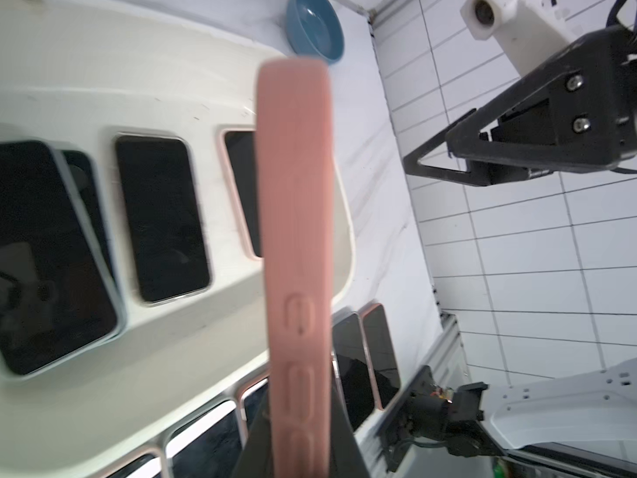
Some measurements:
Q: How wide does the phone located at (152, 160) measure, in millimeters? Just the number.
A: 65
